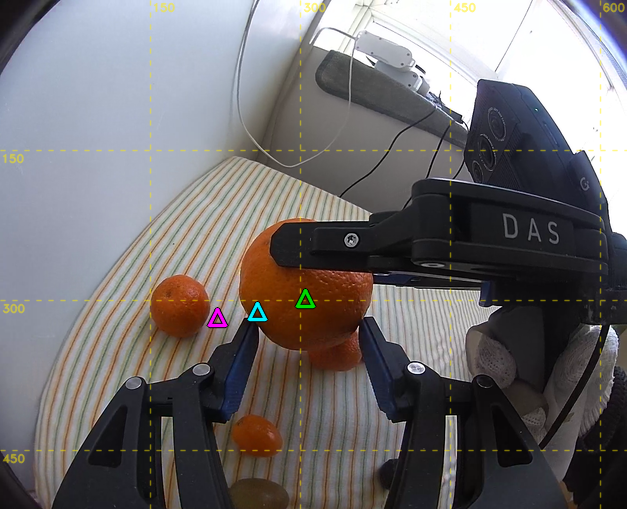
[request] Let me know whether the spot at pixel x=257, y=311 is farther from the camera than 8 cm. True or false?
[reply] True.
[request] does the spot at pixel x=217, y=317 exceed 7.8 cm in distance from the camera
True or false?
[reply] True.
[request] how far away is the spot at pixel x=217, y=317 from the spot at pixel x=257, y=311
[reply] 6.4 cm.
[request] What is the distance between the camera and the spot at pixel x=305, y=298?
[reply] 10.2 cm.
